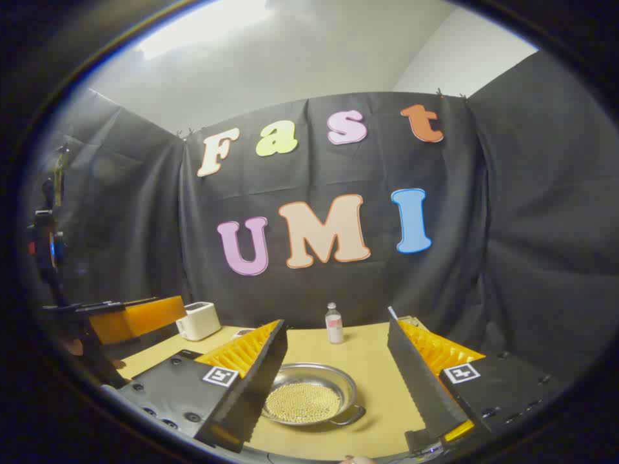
1. What's the distance from my viewpoint to the spot at <190, 145>? Use cm.
Maybe 112.8 cm.
2. The bottle at <333, 324>: more than 40 cm from the lens or not? Write 1 for yes and 0 for no.
1
3. The toaster at <198, 319> or the pot at <309, 393>, farther from camera?
It's the toaster.
4. What's the depth to the spot at <240, 301>? Use cm.
Roughly 98.2 cm from the viewpoint.
